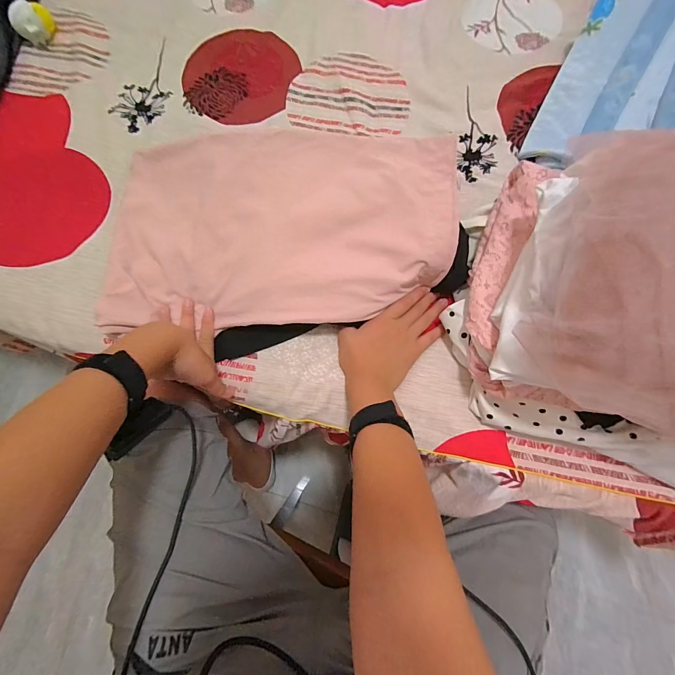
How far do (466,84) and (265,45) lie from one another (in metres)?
0.387

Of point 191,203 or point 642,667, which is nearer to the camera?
point 191,203

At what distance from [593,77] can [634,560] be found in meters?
1.059

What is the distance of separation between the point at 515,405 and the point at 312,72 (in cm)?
67.0

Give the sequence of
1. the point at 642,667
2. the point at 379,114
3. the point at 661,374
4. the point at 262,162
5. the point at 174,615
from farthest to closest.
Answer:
1. the point at 642,667
2. the point at 379,114
3. the point at 262,162
4. the point at 174,615
5. the point at 661,374

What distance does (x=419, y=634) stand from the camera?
7.60 inches

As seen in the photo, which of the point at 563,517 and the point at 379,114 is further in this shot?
the point at 563,517

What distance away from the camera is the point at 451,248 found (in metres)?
0.430

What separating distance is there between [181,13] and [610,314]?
898 millimetres

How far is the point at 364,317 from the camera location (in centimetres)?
44.9

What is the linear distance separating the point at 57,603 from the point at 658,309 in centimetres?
130.7

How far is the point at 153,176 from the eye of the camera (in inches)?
19.76

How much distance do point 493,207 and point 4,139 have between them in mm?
843

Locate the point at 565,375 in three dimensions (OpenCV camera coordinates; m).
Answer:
(0.209, 0.035, 0.307)

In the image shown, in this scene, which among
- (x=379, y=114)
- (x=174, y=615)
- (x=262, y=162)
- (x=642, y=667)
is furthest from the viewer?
(x=642, y=667)

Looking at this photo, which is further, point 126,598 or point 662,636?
point 662,636

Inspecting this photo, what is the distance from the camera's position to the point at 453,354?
466 mm

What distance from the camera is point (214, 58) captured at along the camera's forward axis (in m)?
0.638

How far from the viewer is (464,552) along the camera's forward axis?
419mm

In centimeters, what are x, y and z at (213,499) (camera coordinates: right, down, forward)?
(-16.2, 21.1, 43.7)

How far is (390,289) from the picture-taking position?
444mm

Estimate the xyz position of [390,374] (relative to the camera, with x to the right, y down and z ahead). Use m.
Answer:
(0.070, 0.049, 0.442)

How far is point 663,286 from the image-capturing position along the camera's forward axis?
247mm
